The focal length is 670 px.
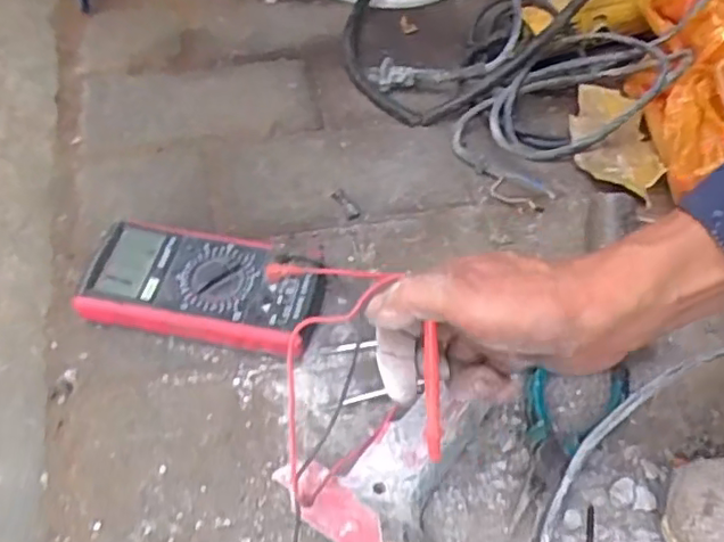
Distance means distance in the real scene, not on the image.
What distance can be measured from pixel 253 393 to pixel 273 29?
1.665 ft

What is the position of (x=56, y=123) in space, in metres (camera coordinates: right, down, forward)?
(-0.317, -0.153, 0.695)

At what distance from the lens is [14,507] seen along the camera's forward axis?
452mm

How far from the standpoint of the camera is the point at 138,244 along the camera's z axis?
54.5cm

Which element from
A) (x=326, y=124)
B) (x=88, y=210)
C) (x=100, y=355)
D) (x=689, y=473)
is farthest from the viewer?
(x=326, y=124)

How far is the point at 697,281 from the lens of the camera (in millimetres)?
308

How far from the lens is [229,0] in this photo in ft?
2.81

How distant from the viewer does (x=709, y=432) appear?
49.4 centimetres

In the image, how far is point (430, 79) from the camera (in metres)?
0.70

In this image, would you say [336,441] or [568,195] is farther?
[568,195]

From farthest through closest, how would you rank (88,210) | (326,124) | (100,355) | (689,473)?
(326,124) > (88,210) > (100,355) > (689,473)

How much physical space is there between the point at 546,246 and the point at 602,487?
0.21 meters

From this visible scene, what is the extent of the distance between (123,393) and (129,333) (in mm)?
50

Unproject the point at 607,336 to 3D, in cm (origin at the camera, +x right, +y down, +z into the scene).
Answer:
(11.5, 3.1, 31.6)

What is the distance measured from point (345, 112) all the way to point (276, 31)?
19.4 centimetres

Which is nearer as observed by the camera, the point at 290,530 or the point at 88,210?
the point at 290,530

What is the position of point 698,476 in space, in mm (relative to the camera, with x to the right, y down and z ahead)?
(215, 131, 429)

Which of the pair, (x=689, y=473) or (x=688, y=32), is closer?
(x=689, y=473)

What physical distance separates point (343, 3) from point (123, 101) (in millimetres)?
313

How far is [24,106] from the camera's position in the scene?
700 millimetres

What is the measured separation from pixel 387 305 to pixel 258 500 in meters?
0.20

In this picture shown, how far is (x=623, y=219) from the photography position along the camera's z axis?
554 millimetres

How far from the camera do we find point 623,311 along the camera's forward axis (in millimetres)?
308
